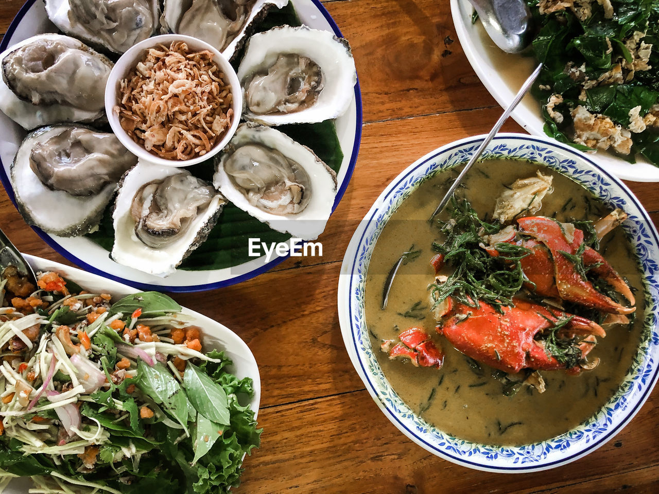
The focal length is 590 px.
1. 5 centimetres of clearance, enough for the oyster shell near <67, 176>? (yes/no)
no
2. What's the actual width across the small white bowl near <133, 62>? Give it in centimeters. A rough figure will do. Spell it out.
nine centimetres
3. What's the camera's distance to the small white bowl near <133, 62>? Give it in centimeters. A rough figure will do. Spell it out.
forty-one centimetres
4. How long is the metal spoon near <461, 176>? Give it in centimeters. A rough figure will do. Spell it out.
twenty-one centimetres
